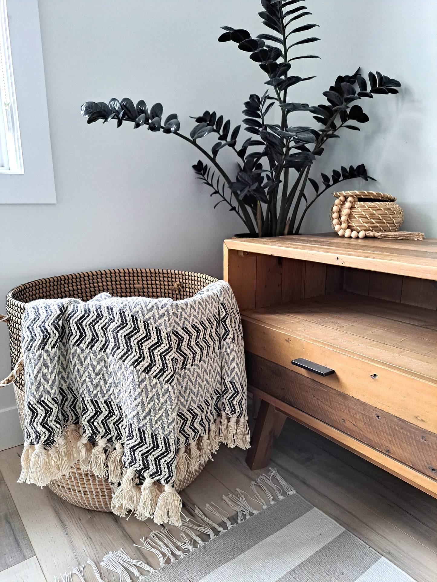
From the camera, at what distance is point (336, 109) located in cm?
109

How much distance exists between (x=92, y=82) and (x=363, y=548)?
4.34ft

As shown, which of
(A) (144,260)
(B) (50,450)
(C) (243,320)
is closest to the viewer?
(B) (50,450)

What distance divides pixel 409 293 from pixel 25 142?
1.17m

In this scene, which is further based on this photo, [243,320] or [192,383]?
[243,320]

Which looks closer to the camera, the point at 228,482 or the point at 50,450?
the point at 50,450

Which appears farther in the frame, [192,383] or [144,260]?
[144,260]

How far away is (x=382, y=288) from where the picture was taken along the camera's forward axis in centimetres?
130

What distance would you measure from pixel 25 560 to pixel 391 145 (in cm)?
142

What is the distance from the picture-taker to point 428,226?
47.5 inches

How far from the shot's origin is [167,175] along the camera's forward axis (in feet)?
4.25

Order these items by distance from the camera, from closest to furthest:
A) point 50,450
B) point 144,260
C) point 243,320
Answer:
point 50,450 < point 243,320 < point 144,260

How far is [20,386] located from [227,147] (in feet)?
3.29

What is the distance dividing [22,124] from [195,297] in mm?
681

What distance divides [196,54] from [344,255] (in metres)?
0.90

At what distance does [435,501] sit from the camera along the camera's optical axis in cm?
96

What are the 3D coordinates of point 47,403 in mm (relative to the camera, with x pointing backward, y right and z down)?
(-743, -313, 207)

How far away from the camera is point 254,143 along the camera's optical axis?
1136 mm

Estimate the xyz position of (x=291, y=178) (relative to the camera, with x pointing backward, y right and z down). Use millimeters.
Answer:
(-1552, 279, -434)

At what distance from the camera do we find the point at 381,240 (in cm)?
106

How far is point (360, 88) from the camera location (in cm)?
117

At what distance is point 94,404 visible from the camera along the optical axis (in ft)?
2.54

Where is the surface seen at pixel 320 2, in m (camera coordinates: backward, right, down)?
(-1.36, 0.34, -0.97)
